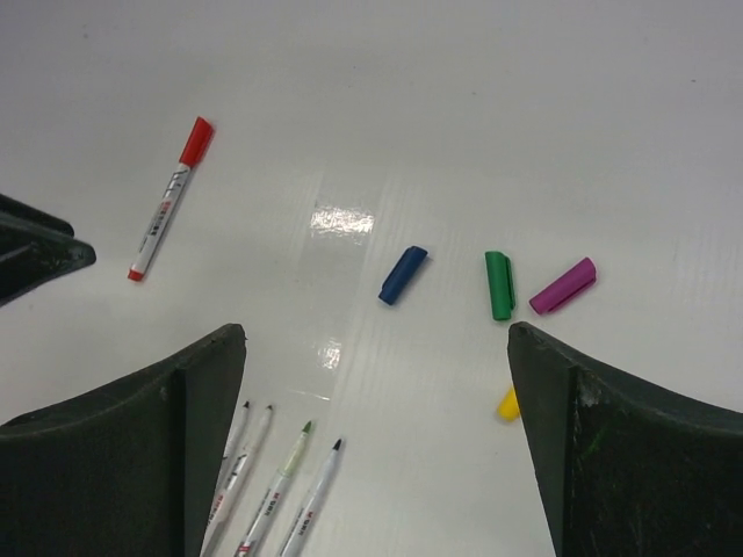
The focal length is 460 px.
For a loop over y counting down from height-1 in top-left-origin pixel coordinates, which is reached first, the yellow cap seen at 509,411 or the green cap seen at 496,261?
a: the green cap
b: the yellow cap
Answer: b: the yellow cap
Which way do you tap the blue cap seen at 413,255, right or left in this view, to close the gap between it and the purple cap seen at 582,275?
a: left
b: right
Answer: b: right
